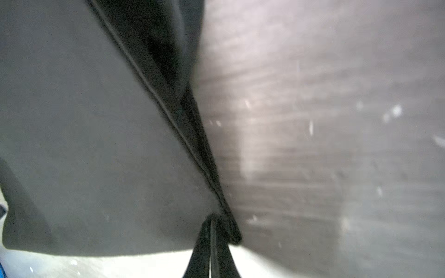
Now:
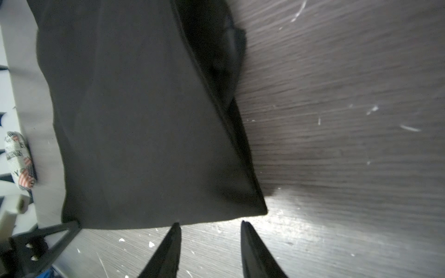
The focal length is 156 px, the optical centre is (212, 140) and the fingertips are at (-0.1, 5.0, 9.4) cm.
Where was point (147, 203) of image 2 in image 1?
[92, 227]
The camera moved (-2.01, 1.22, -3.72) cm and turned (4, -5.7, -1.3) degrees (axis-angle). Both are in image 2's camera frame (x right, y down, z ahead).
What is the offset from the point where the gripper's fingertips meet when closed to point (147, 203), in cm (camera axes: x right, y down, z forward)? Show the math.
Same point in image 1: (92, 227)
Lens distortion: small
Without the rotation = (92, 227) rotated by (-4, 5.7, 1.3) degrees = (109, 233)
Shift in x = 109 - 147 = -38 px
Pixels from centre = 109 - 212 = -103 px
Depth = (focal length × move right - pixels from centre × move ahead) / shift = (156 × (-2.01) - (-103) × (-3.72)) / (-38) = (-313.56 - 383.16) / (-38) = -696.72 / (-38) = 18.3 cm
Right of the camera ≈ -7.6 cm
Down from the camera ≈ 6.9 cm
From the fingertips = (right, down, depth) - fingertips = (-7.6, 6.9, 18.3) - (-0.1, 5.0, 9.4) = (-7.5, 1.9, 8.9) cm
Between the fingers? no
